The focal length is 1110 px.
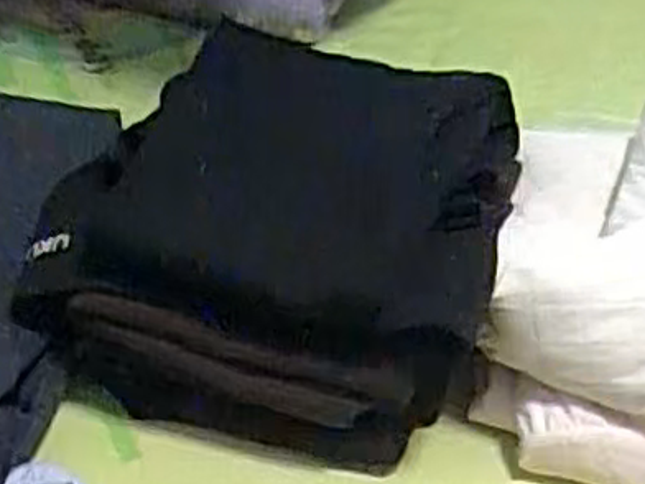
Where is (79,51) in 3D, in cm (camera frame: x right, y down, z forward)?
(-20.7, -16.2, 93.8)

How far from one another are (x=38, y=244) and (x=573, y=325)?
0.326 metres

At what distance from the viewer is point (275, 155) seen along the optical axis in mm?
827

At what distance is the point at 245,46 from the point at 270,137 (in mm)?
71

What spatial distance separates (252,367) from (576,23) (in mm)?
536

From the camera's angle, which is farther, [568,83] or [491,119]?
[568,83]

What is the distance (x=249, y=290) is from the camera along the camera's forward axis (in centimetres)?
62.7

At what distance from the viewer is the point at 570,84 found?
39.42 inches

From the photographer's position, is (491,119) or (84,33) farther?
(84,33)

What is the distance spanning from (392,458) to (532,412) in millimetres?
90

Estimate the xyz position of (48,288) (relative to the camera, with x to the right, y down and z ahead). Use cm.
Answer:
(-17.0, 2.9, 68.3)

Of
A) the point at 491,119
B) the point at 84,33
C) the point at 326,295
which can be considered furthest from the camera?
the point at 84,33

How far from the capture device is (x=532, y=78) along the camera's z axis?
3.260 ft

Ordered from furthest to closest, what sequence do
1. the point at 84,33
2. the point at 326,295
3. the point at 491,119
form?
1. the point at 84,33
2. the point at 491,119
3. the point at 326,295

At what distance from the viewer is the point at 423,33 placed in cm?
97.4

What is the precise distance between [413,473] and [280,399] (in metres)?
0.092

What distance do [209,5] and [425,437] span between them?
0.476 metres

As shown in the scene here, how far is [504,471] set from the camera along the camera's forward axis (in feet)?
2.163

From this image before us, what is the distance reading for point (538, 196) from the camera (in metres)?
0.745

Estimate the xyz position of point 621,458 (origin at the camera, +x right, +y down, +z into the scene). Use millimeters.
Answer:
(168, 122, 631)

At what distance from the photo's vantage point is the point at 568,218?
709mm

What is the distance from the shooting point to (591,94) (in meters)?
1.010

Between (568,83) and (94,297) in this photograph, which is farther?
(568,83)
